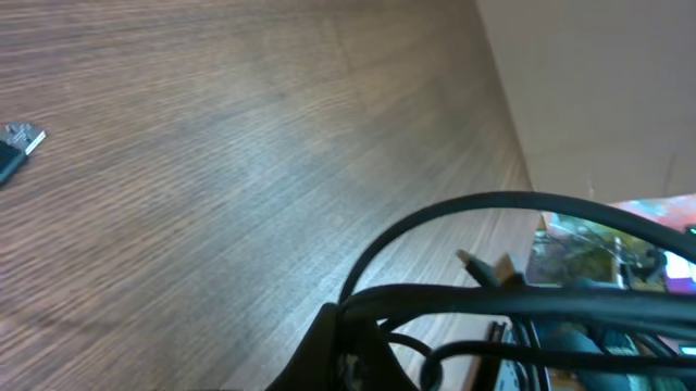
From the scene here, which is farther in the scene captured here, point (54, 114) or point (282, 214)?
point (282, 214)

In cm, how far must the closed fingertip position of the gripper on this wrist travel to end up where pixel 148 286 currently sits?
13.2

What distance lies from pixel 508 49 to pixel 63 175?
0.716 meters

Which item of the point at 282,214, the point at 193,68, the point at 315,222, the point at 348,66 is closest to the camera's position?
the point at 193,68

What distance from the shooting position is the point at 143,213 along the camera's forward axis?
18.2cm

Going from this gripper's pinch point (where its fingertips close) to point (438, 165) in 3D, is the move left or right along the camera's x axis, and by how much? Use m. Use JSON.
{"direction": "right", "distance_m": 0.113}

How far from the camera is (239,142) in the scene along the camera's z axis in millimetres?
231

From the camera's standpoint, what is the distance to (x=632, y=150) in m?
0.631

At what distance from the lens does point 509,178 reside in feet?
2.112

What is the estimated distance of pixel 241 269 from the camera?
0.719 ft

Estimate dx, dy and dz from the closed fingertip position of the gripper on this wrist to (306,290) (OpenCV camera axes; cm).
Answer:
(-3.0, 3.5, 16.1)

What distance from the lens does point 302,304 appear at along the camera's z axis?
0.251m

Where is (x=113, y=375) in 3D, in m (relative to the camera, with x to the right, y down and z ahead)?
(-0.110, 0.083, 0.163)

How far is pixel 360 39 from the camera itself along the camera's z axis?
351 millimetres

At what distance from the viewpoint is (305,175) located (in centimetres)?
27.0

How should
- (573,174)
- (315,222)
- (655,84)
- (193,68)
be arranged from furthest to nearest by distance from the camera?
(573,174) → (655,84) → (315,222) → (193,68)

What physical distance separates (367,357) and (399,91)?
36.4cm

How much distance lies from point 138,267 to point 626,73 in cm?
74.6

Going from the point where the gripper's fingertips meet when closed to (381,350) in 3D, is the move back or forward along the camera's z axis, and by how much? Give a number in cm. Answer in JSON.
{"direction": "back", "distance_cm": 2.8}

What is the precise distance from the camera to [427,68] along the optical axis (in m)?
0.453

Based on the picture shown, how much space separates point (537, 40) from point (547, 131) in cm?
17.4

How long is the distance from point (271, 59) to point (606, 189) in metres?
0.707

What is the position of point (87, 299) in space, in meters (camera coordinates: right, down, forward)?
(-0.120, 0.047, 0.160)

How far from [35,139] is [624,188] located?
0.837 meters

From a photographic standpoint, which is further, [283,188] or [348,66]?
[348,66]

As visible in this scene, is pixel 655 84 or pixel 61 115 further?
pixel 655 84

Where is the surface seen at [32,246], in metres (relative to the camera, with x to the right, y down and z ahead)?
(-0.134, 0.021, 0.148)
